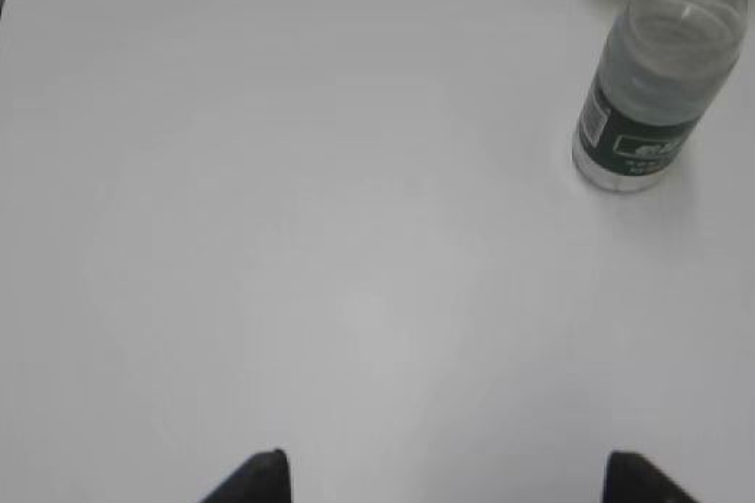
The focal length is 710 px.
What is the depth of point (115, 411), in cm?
38.1
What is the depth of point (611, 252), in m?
0.402
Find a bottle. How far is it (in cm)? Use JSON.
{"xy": [673, 46], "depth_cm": 30.2}
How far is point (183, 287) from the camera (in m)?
0.402
